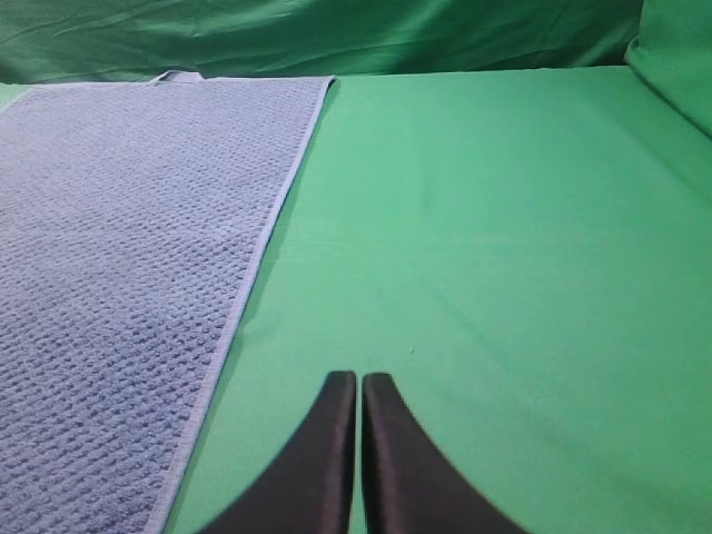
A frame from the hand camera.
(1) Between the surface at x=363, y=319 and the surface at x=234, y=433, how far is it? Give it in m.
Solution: 0.104 meters
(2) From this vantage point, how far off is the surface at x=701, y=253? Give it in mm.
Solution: 427 millimeters
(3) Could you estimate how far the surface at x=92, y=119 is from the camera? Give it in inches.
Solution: 25.2 inches
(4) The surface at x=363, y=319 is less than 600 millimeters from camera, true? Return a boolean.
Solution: true
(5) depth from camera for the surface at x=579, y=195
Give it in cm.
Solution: 49.1 centimeters
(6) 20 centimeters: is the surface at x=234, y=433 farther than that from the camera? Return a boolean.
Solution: true
